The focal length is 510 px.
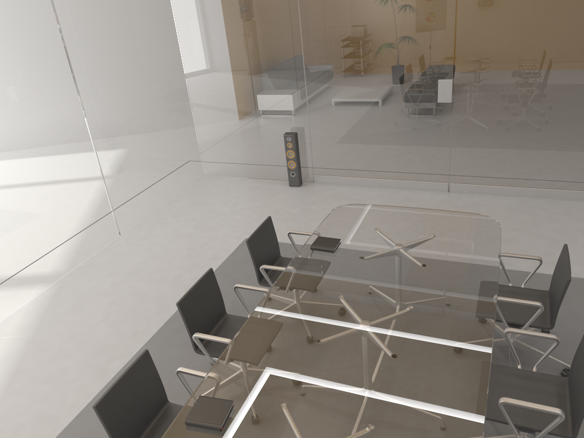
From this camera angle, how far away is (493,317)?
2.83 metres

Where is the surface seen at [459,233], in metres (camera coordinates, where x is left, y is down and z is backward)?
(-1.22, 0.11, -3.69)

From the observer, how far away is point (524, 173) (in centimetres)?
558

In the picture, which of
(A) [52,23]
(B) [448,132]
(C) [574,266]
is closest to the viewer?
(C) [574,266]

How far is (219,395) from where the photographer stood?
2.51 metres

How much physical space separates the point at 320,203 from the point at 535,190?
2.41m

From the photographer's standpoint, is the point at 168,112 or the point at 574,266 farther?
the point at 168,112

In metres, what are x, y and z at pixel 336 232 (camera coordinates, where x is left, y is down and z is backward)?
(-0.34, 0.11, -3.89)

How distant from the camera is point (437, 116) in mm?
5669

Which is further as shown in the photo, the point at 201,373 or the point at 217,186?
the point at 217,186

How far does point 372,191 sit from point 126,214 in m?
2.97

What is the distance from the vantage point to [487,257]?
337 cm

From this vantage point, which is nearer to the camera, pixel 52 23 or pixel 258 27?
pixel 52 23

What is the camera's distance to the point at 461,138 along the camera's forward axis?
567cm

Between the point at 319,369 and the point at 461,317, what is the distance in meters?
0.88

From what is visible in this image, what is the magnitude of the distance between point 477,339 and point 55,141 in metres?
4.20

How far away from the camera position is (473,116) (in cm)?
551

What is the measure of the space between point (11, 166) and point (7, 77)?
0.77 m

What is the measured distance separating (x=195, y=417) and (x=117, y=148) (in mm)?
4045

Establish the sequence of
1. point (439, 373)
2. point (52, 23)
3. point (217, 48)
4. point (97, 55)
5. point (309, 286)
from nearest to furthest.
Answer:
point (439, 373) → point (309, 286) → point (52, 23) → point (97, 55) → point (217, 48)

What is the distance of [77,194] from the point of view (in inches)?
205

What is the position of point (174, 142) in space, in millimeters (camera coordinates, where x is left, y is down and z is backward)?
(1541, -1001, -6649)

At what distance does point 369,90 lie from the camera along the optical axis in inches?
230
